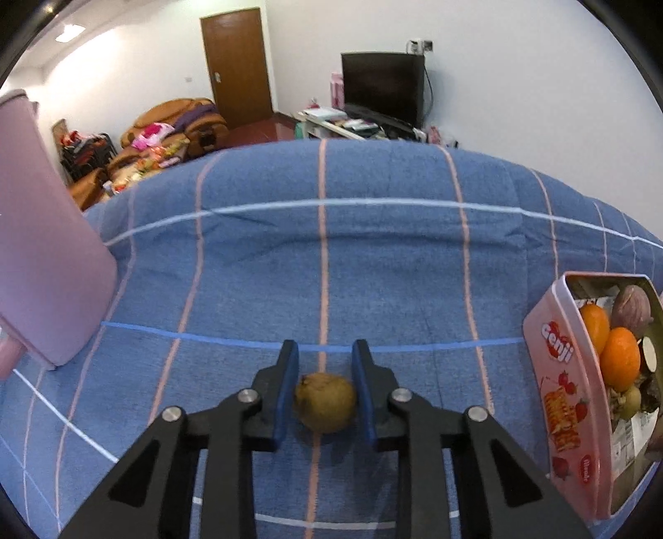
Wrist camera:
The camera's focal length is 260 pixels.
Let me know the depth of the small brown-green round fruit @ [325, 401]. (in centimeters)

9.3 cm

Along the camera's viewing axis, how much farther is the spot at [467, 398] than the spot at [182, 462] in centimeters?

5.5 cm

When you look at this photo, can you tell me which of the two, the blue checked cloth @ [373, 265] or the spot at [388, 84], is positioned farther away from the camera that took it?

the spot at [388, 84]

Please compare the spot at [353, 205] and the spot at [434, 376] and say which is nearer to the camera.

the spot at [434, 376]

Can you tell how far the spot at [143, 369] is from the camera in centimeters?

12.3 cm

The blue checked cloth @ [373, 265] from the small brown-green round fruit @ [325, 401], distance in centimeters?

8.5 cm

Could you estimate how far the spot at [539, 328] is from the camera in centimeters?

10.9 cm

